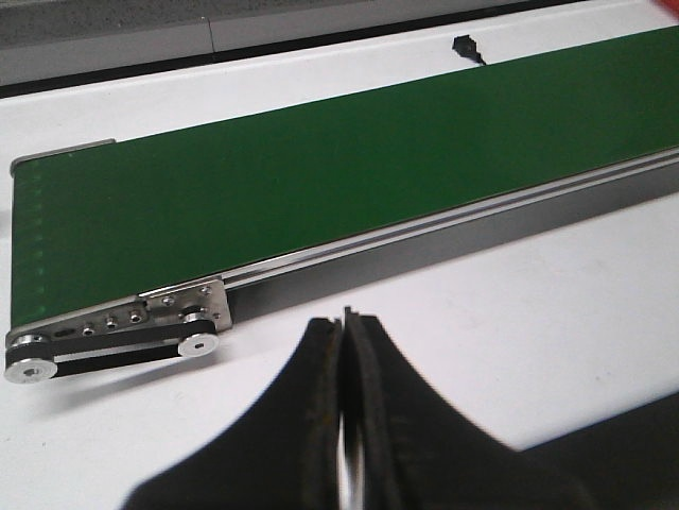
| pixel (152, 354) camera distance | 35.2 cm |
| pixel (554, 351) vs pixel (493, 89) nearer | Pixel (554, 351) |
| camera-nearest of pixel (283, 68) and pixel (192, 315) | Pixel (192, 315) |
| direct distance pixel (554, 351)–pixel (192, 315) | 26.5 cm |
| depth to pixel (193, 333) | 34.4 cm |
